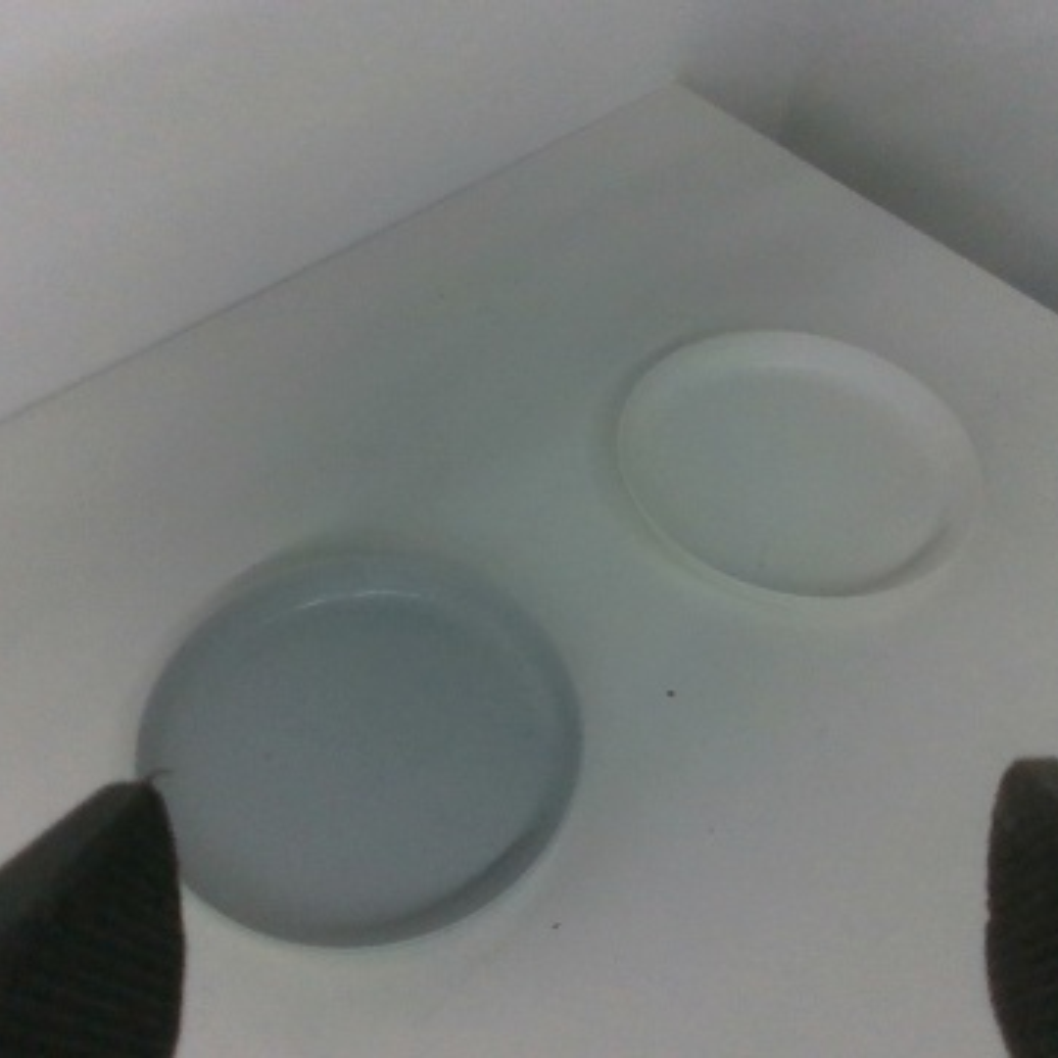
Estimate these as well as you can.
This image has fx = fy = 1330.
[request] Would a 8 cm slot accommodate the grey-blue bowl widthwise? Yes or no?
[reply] No
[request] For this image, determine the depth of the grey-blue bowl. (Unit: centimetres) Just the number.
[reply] 60.3
